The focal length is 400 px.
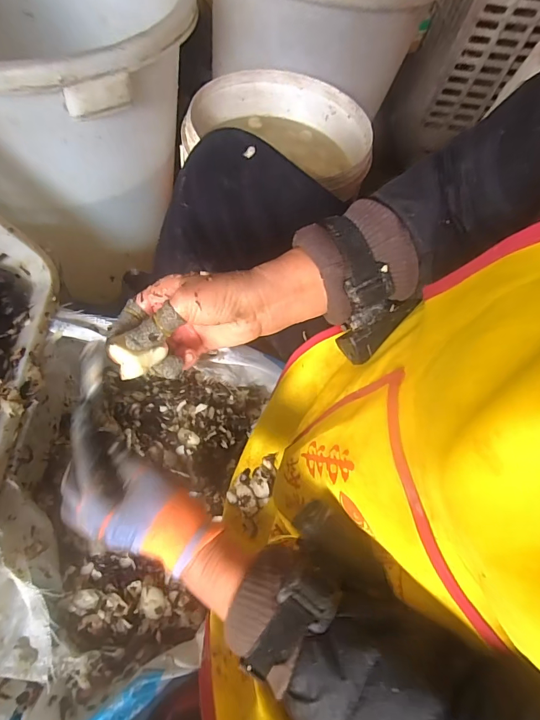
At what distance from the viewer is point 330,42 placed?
0.739 metres

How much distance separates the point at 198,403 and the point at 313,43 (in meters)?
0.649

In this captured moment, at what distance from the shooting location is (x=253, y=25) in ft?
2.586

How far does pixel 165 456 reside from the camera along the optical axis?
0.593m

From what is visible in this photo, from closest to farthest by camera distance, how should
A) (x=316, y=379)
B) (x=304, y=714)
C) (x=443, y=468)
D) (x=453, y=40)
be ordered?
(x=443, y=468), (x=304, y=714), (x=316, y=379), (x=453, y=40)

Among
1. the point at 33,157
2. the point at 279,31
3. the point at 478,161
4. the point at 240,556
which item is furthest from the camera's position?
the point at 279,31

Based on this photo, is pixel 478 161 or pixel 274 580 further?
pixel 478 161

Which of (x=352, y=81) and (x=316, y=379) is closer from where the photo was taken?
(x=316, y=379)

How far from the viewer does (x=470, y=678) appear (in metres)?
0.236

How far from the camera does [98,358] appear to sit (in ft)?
1.040

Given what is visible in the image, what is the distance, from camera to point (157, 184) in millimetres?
706

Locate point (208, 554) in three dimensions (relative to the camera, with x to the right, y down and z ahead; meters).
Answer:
(-0.050, 0.143, 0.280)

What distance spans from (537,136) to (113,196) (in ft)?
1.863

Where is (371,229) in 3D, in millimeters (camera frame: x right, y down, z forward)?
(71, -100, 341)

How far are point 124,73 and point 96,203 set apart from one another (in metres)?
0.199

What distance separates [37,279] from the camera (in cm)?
49.8

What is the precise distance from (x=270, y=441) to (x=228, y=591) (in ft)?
0.727

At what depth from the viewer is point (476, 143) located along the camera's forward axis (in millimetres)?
316

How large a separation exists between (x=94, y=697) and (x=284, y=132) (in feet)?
3.154

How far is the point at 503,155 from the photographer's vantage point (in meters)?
0.294

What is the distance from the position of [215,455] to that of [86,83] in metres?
0.524

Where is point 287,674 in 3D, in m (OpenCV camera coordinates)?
(0.006, 0.197, 0.243)
